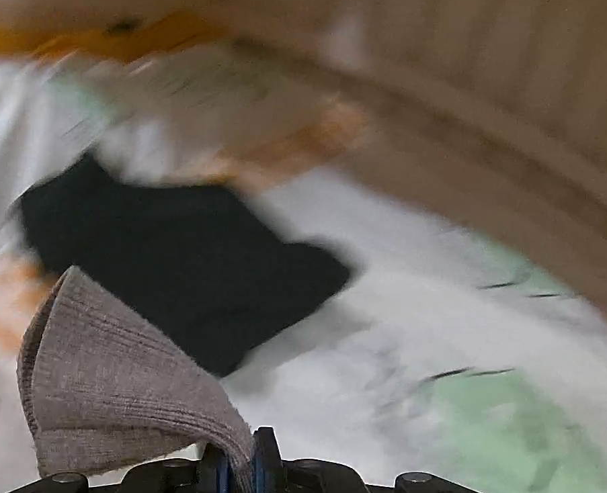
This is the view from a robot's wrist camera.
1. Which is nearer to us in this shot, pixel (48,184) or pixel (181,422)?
pixel (181,422)
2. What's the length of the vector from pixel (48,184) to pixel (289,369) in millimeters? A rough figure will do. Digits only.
254
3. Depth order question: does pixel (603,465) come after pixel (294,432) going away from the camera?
yep
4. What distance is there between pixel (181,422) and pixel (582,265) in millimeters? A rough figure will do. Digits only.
1004
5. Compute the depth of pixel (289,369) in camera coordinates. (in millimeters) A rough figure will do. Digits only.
367
